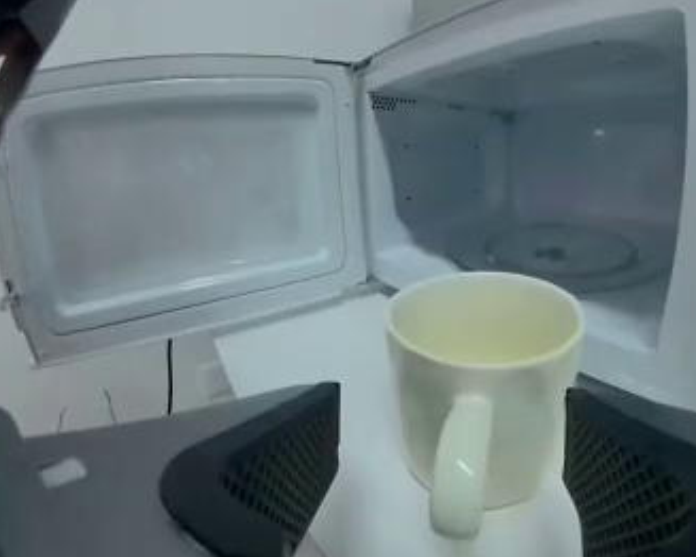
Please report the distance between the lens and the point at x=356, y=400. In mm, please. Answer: 209 mm.
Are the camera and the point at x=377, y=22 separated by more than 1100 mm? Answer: No.
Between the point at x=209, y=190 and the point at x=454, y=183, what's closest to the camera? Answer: The point at x=209, y=190.
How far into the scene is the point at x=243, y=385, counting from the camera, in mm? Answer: 240 mm.
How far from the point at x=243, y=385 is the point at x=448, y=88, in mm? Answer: 335 mm.
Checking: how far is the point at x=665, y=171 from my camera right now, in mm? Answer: 234 mm.
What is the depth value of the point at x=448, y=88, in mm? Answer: 294 mm.
